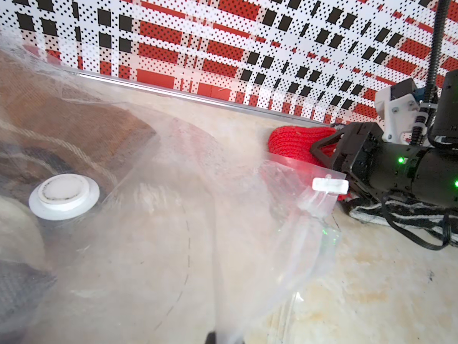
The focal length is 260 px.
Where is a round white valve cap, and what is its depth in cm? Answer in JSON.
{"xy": [68, 194], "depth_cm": 22.6}
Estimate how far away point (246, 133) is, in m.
0.462
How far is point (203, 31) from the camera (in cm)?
44.1
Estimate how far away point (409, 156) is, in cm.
29.6
